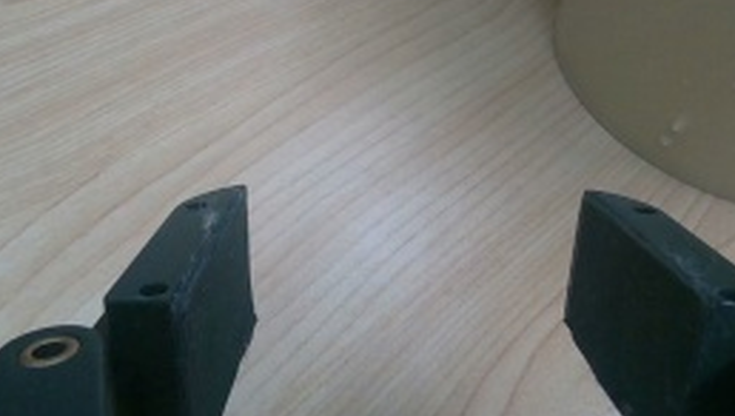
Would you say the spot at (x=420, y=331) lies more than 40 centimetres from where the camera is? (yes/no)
no
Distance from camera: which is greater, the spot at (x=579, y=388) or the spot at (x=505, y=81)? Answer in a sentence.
The spot at (x=505, y=81) is farther.
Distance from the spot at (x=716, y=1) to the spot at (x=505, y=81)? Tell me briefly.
Looks like 7.0 centimetres.
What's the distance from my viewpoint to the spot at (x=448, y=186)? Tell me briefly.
18.8 centimetres from the camera.
